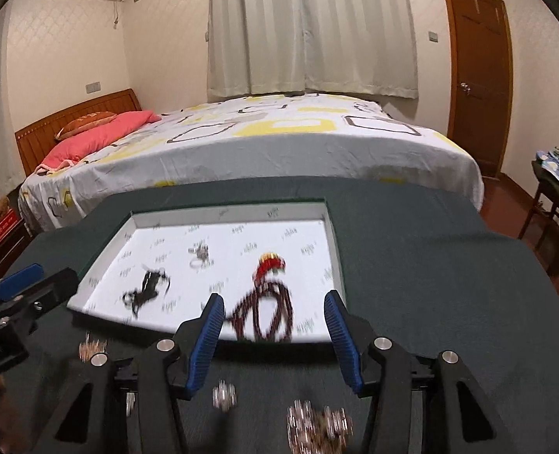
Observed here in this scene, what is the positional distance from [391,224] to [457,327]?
18.9 cm

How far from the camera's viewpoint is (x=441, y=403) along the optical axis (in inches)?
1.69

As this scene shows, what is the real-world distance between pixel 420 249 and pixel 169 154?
2.011 ft

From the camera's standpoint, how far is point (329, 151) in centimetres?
50.4

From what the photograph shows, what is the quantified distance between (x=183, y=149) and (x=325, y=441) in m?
0.644

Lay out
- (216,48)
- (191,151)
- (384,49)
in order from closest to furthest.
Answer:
(191,151), (384,49), (216,48)

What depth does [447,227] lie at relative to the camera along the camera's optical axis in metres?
0.314

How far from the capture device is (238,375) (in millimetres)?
173

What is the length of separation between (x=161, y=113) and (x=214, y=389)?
7.809ft

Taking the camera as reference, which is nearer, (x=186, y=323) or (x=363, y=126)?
(x=186, y=323)

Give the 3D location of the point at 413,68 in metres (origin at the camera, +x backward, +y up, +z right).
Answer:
(-1.342, 1.260, 1.054)

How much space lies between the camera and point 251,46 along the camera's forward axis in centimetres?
142.8

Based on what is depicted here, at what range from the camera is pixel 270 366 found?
0.178 meters

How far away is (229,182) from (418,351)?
48.4 cm

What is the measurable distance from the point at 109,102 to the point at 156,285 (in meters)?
2.161

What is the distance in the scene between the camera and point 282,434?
0.128 m

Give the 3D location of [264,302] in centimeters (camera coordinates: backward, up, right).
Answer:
(-23.4, -7.7, -1.5)

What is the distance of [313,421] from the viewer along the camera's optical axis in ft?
0.422

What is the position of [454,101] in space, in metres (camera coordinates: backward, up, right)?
(-1.435, 1.116, 1.515)

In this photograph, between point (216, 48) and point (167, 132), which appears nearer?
point (167, 132)

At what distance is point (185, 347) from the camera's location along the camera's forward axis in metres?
0.073

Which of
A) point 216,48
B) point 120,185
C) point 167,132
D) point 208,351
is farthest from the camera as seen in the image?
point 216,48

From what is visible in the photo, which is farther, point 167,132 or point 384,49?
point 384,49
